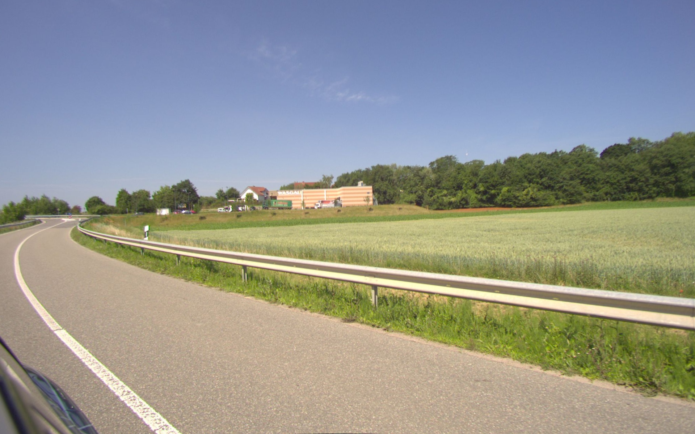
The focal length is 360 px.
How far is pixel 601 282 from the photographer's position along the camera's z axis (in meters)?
10.3

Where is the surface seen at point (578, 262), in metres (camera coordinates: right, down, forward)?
(7.07, 1.35, 10.79)

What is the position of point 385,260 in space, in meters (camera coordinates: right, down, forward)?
(1.86, 1.87, 15.58)

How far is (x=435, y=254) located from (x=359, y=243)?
5.94 m

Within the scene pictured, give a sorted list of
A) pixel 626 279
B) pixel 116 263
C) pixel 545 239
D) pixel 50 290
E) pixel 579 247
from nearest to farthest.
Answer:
pixel 50 290
pixel 626 279
pixel 116 263
pixel 579 247
pixel 545 239

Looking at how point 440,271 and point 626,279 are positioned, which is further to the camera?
point 440,271

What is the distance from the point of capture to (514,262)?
11.9 meters

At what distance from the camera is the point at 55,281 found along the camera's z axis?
366 inches

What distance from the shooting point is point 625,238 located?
63.1 feet

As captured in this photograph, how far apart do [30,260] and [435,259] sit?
1621 centimetres

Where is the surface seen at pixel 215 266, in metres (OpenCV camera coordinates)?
(-3.89, 1.51, 11.12)

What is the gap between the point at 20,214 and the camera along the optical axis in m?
68.3

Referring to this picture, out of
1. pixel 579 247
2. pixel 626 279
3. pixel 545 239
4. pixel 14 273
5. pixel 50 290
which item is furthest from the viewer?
pixel 545 239

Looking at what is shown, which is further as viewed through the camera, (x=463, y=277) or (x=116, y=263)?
(x=116, y=263)

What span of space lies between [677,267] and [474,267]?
5265mm

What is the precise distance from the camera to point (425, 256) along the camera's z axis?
1418 cm

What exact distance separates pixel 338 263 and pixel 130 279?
888 cm

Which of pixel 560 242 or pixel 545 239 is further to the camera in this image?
pixel 545 239

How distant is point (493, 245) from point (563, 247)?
3053 millimetres

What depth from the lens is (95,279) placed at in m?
9.65

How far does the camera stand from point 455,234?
2367 cm

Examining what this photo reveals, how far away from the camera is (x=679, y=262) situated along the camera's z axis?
9.67 m

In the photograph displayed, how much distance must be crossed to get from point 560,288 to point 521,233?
14838mm
